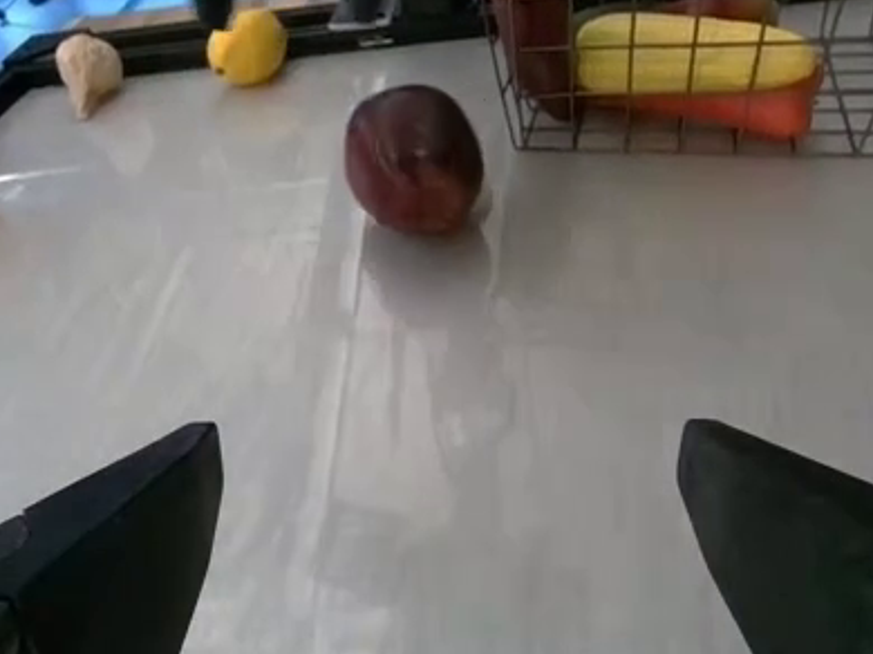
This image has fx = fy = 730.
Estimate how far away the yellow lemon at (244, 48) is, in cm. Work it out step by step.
Physical span ≈ 5.5 cm
Edges: (209, 48), (285, 48)
Apparent span = 285 − 209 = 76 px
Depth = focal length × physical span ÷ apparent span = 730 × 5.5 ÷ 76 = 52.8 cm
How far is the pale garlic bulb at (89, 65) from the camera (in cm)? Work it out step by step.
Physical span ≈ 5.5 cm
Edges: (76, 34), (105, 102)
Apparent span = √((105 − 76)² + (102 − 34)²) = 74 px
Depth = focal length × physical span ÷ apparent span = 730 × 5.5 ÷ 74 = 54.3 cm
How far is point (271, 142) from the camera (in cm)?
47.5
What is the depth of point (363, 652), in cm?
21.8
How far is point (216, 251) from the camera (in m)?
0.390
